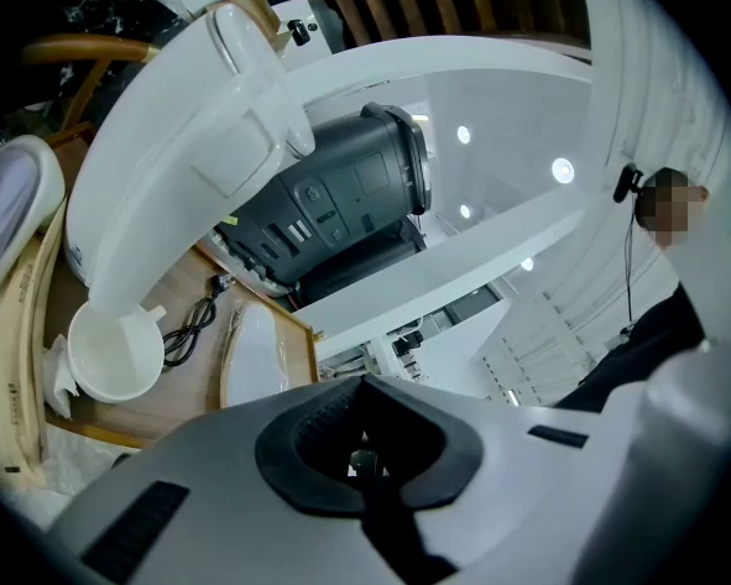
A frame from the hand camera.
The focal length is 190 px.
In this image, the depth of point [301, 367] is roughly 0.421 meters.
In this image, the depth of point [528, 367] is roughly 2.650 meters.
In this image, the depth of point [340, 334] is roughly 0.860 meters.
